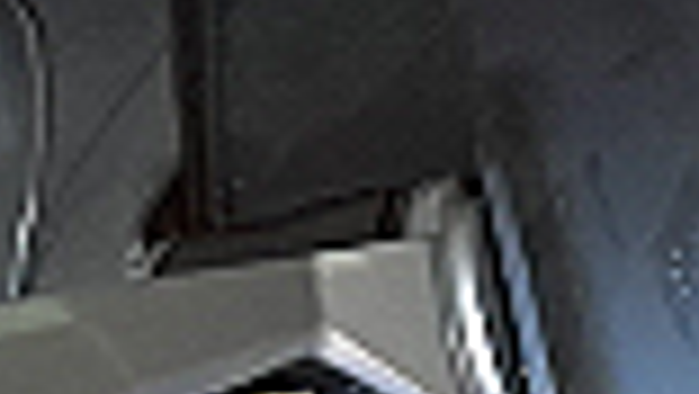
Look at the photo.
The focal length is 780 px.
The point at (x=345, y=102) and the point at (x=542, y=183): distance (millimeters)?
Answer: 141
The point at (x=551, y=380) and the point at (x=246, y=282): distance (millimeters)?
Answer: 199
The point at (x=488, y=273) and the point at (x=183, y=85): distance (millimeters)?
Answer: 253
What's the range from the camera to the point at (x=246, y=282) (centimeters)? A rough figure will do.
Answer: 22
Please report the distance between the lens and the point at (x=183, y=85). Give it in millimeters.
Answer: 508
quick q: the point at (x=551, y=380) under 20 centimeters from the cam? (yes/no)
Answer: No.
